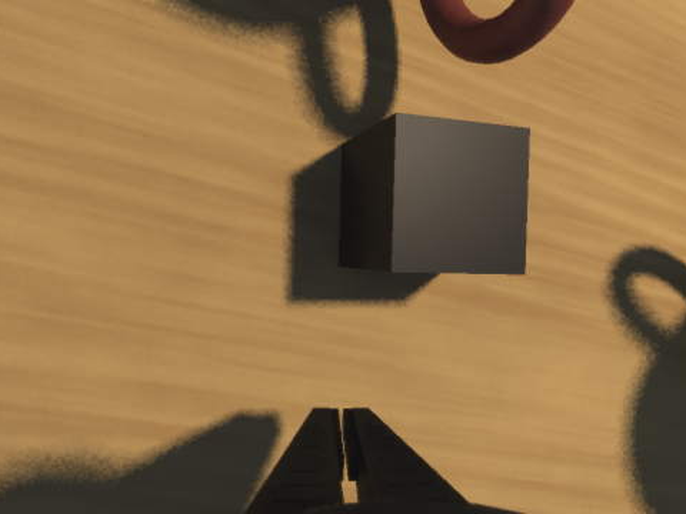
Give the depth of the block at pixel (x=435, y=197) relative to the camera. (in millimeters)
Approximately 117 mm.

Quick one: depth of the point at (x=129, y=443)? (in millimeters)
It's about 128 mm away.

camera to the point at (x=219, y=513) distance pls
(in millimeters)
That's 136 mm.

